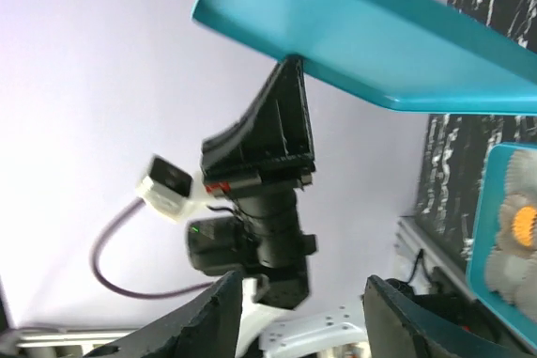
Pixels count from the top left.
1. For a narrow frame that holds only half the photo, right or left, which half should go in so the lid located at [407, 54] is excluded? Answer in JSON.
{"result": "left"}
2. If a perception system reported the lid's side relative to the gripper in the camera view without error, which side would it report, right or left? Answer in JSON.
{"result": "right"}
